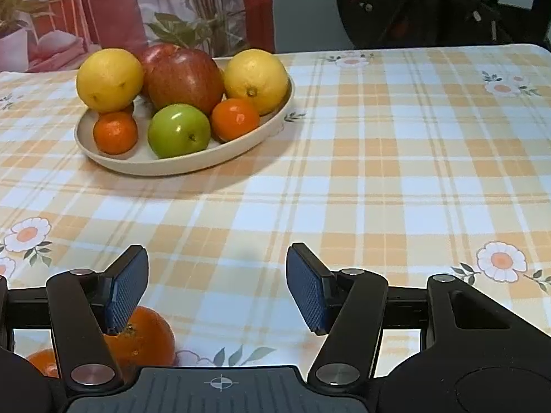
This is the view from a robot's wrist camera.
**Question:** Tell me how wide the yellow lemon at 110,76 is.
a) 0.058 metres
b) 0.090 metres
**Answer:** a)

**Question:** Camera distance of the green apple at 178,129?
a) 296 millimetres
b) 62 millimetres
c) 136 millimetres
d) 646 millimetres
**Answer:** a)

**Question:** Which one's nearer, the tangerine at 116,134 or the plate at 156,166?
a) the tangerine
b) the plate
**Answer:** b)

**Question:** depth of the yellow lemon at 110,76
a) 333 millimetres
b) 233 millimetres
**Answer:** a)

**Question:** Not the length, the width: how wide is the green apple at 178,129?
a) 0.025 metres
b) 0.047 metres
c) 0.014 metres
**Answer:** b)

